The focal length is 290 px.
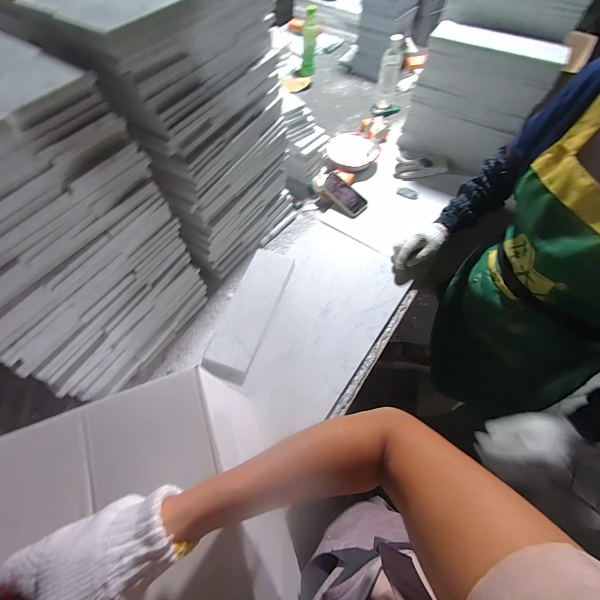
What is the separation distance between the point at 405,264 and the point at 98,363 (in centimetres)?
68.2

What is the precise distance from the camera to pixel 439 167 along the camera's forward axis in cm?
92.7

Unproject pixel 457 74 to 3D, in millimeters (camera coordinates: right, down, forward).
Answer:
(443, -632, 800)

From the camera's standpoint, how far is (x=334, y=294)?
70.0 cm

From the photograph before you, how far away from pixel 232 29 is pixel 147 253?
39.5 cm

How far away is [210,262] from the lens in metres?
0.677

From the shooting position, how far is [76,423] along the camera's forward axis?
317mm

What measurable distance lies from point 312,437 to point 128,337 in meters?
0.444

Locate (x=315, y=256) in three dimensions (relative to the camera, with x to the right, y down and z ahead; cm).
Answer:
(4.2, -11.5, 75.7)

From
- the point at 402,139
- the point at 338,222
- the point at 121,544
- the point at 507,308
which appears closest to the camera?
the point at 121,544

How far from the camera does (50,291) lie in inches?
15.51

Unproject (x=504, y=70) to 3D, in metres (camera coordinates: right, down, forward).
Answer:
(0.535, -0.601, 0.746)

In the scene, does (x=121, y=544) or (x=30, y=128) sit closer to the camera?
(x=121, y=544)

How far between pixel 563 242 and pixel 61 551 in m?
0.704

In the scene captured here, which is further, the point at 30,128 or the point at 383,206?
the point at 383,206

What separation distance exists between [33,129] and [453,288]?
3.132 feet

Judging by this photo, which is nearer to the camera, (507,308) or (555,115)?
(555,115)

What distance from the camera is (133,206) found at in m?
0.441

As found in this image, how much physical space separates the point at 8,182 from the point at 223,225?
0.364 m

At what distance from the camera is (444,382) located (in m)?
0.985

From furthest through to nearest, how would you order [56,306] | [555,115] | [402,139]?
1. [402,139]
2. [555,115]
3. [56,306]

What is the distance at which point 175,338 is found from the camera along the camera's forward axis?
0.659 m

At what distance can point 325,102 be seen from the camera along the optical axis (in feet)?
3.845
